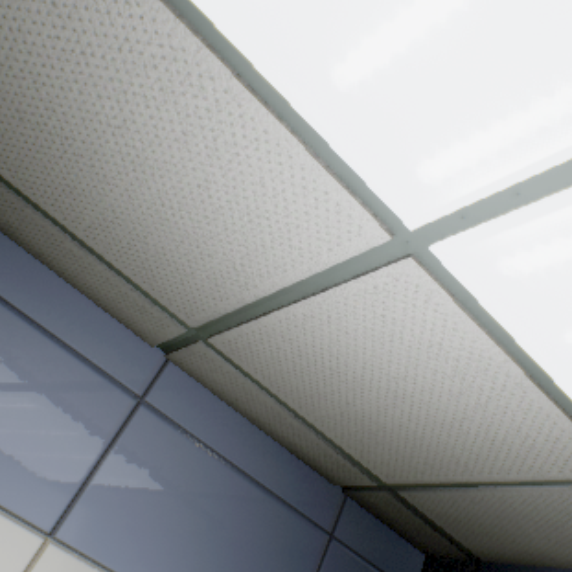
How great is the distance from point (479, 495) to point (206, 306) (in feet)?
3.80

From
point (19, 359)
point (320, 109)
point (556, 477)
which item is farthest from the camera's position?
point (19, 359)

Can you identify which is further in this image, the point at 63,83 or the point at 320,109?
the point at 63,83

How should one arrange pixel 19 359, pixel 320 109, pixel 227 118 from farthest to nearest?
pixel 19 359 > pixel 227 118 > pixel 320 109

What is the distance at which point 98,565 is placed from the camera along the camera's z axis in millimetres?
1973

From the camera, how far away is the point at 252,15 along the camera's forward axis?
3.30 ft

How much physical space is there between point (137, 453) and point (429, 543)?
4.52 feet

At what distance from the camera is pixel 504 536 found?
2.22 meters

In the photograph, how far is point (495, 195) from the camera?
1.08m

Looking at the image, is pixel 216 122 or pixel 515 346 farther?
pixel 515 346

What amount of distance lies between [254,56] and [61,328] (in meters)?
1.36

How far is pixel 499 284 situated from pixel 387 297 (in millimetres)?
291

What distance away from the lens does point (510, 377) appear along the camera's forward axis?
146cm

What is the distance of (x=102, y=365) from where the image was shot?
214 cm

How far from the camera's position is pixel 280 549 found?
7.71ft

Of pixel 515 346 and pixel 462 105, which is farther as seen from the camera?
pixel 515 346

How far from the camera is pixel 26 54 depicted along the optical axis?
4.38 ft

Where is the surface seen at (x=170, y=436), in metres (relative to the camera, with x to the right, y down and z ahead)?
(-0.41, 0.55, 2.21)

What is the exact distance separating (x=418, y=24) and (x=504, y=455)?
135 centimetres

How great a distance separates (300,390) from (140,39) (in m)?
1.24

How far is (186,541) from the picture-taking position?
84.7 inches

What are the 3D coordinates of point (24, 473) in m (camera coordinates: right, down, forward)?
(-0.80, 0.58, 1.92)

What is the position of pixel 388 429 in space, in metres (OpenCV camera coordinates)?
(0.35, 0.47, 1.96)
